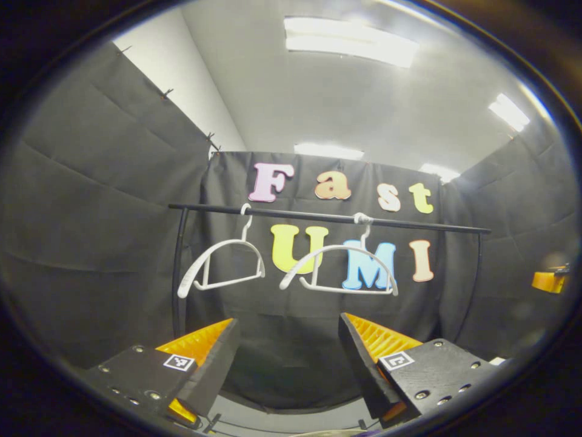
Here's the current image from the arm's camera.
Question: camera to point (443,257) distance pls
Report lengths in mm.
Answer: around 989 mm

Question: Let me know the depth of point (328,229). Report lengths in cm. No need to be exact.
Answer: around 111 cm

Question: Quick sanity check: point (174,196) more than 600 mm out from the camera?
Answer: yes

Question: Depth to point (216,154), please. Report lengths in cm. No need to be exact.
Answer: around 133 cm

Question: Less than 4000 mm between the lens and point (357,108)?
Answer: yes

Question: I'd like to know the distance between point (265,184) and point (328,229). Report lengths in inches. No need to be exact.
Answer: around 21 in

